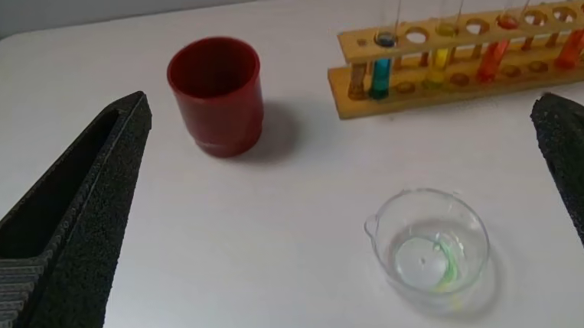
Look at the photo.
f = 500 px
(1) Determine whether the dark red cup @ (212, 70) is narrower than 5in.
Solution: yes
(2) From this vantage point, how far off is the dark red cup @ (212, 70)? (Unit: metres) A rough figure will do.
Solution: roughly 0.48m
